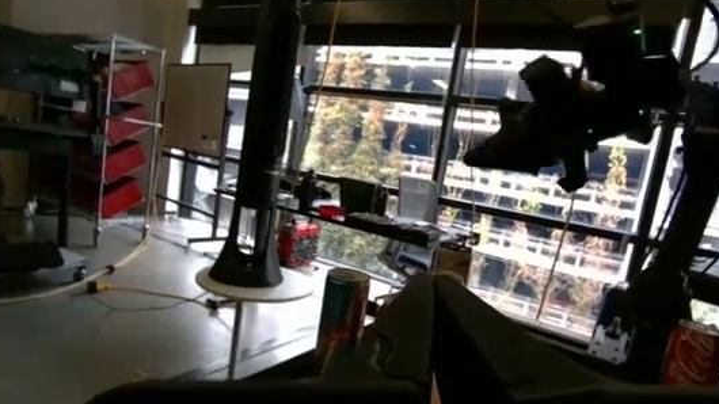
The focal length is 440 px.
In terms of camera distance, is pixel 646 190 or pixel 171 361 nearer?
pixel 171 361

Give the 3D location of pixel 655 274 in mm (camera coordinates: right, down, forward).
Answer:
(444, 109, 628)

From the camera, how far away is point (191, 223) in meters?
4.451

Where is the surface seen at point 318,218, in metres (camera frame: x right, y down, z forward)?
(-0.235, 0.100, 2.549)

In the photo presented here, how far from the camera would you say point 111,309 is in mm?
2614

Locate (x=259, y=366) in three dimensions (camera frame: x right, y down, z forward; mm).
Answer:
(-493, 820, 2169)

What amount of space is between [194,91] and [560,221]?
3216mm

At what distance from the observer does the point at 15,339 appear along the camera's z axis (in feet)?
7.066

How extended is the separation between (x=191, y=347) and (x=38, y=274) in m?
1.429

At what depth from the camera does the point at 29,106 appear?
2800 millimetres

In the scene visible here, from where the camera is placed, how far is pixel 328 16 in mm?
3858

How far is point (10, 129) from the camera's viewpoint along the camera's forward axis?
8.434 feet

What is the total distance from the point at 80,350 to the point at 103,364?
191mm

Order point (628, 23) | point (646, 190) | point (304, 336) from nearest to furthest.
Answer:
1. point (628, 23)
2. point (304, 336)
3. point (646, 190)

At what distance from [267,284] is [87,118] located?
8.374 ft

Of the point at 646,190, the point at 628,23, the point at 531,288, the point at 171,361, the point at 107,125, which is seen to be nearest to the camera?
the point at 628,23

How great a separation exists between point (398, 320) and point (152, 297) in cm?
316.6

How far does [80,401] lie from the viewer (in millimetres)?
1746

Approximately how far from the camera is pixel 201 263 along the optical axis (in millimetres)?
3725

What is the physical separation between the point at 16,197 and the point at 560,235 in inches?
175.91

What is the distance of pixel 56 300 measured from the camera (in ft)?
8.687

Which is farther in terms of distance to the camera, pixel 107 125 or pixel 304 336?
pixel 107 125

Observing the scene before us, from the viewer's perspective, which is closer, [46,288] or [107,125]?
[46,288]
